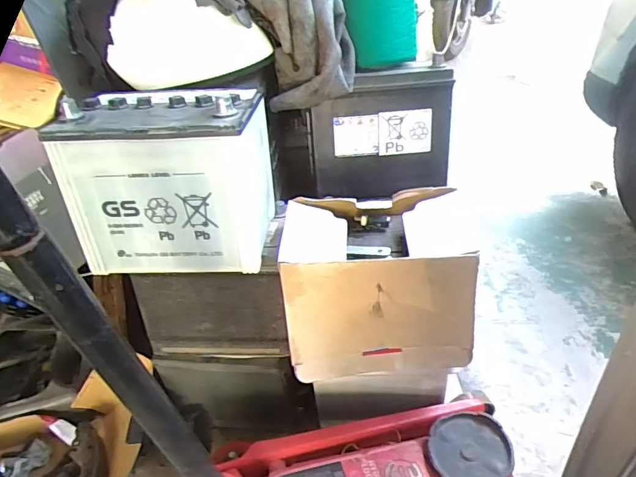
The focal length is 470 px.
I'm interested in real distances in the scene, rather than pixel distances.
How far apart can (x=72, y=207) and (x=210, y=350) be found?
0.29m

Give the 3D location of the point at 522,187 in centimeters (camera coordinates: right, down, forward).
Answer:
(66.4, -16.4, 153.0)

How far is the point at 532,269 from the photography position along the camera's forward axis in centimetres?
116.4

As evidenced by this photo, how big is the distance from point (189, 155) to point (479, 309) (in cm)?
76.0

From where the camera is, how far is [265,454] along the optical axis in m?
0.67

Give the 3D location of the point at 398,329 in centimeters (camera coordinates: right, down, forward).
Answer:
(10.2, 11.6, 59.9)

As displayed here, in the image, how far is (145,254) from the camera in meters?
0.59

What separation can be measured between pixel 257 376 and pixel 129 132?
0.45 meters

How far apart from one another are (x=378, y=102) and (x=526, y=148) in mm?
1279

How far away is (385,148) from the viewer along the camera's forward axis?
0.76 meters

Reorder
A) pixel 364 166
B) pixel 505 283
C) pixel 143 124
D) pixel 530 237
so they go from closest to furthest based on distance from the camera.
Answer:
pixel 143 124
pixel 364 166
pixel 505 283
pixel 530 237

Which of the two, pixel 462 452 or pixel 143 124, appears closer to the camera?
pixel 143 124

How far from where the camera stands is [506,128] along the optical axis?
6.415 feet

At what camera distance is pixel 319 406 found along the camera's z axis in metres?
0.79

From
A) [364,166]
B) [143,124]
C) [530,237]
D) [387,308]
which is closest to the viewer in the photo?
[143,124]

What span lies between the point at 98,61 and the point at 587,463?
0.70m

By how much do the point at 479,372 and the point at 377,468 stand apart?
34.4cm

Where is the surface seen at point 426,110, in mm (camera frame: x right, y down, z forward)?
(170, -201, 738)

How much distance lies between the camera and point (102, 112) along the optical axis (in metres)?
0.55

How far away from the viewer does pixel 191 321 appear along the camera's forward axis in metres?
0.69

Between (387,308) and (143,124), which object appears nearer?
(143,124)

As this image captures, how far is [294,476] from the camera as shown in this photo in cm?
66.0

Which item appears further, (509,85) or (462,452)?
(509,85)
